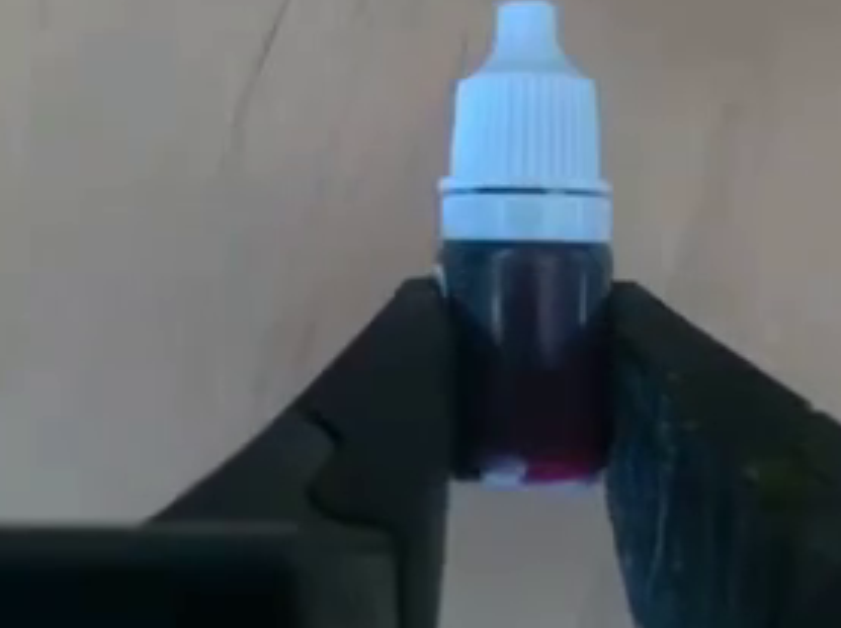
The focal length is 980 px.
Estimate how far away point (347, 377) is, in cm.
8.2
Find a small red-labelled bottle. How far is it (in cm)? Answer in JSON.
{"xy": [523, 189], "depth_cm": 9.8}
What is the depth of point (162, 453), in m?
0.111
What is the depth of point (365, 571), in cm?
5.9
